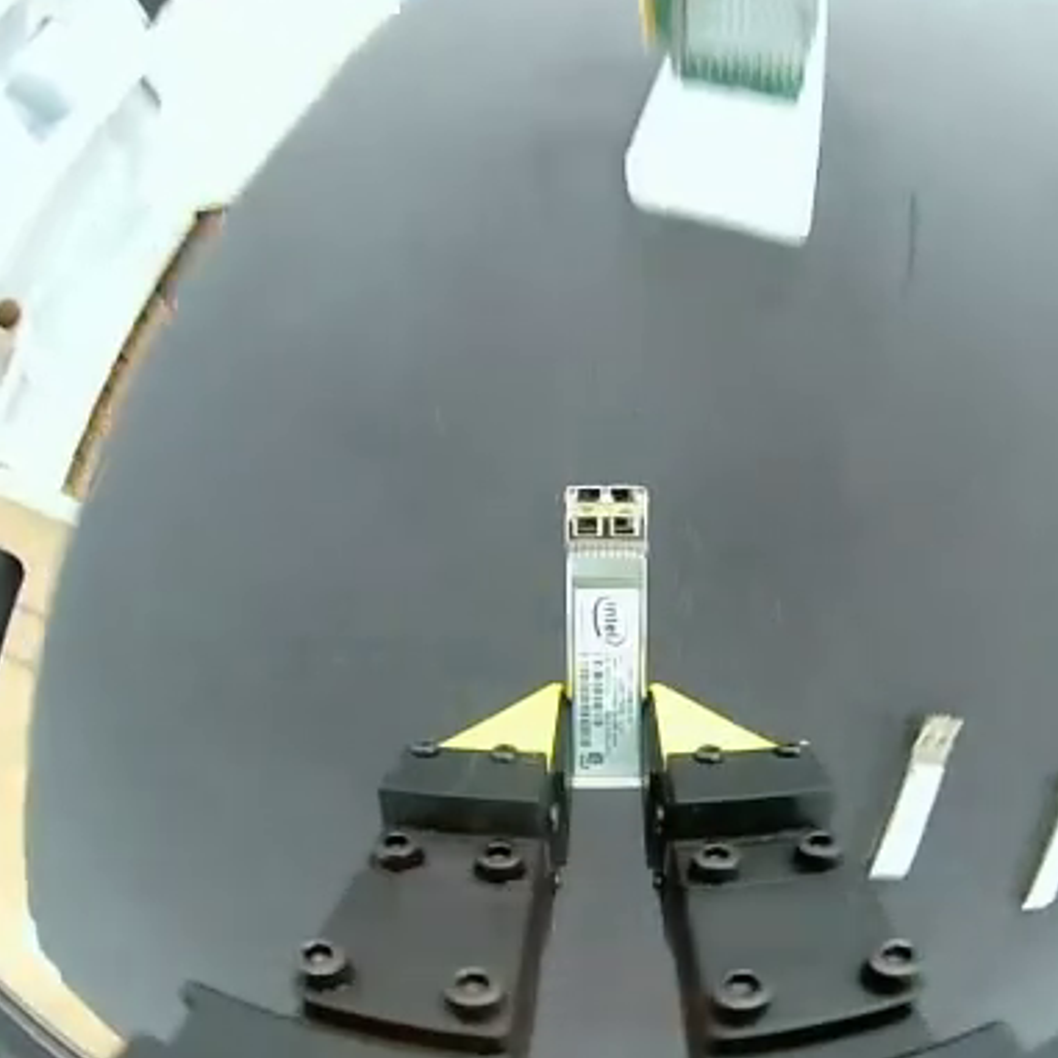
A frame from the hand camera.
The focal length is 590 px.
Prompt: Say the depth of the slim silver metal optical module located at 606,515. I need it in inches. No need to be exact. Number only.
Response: 4

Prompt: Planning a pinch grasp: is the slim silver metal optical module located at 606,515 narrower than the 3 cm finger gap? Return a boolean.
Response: True

